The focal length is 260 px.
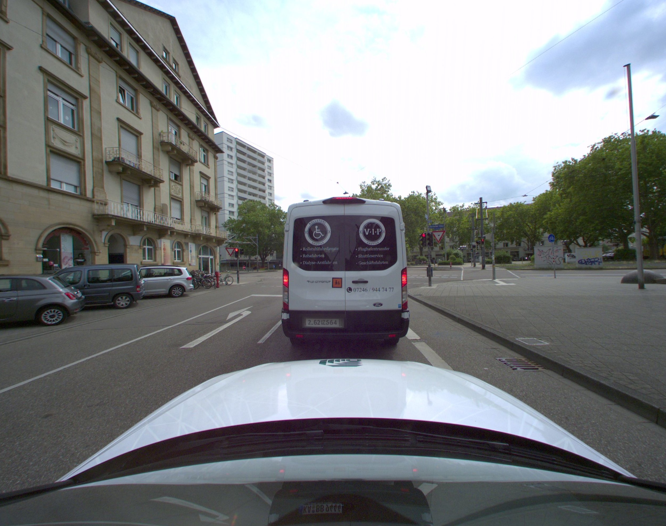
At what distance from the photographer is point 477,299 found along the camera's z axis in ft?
28.3

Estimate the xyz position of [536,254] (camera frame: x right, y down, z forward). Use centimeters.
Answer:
(1904, -77, 2378)

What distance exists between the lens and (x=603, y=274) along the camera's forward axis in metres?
17.9

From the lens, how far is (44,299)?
7.70m

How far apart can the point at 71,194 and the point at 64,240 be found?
4.03 metres

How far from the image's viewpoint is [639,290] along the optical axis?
8284 millimetres

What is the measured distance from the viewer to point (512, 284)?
13211 millimetres

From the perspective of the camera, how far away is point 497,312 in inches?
258

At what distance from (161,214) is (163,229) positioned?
1.59 meters

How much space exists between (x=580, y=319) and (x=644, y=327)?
919mm

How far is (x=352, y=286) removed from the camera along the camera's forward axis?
154 inches

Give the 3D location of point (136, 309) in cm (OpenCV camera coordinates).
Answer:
(-784, 182, 1038)

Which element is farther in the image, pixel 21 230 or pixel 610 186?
pixel 610 186

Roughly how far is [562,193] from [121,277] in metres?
74.5

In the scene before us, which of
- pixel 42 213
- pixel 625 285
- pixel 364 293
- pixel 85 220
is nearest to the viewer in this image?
pixel 364 293

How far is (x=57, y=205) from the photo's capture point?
1364 centimetres

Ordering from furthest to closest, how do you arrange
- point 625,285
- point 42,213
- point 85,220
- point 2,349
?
point 85,220, point 42,213, point 625,285, point 2,349

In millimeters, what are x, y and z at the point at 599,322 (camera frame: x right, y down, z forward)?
(5287, 1173, 5037)

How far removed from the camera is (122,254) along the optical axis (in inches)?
706

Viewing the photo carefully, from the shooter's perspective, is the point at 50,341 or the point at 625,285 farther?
the point at 625,285

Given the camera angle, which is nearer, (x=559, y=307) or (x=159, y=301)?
(x=559, y=307)

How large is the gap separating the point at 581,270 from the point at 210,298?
2842 cm

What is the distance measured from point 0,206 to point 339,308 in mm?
16593
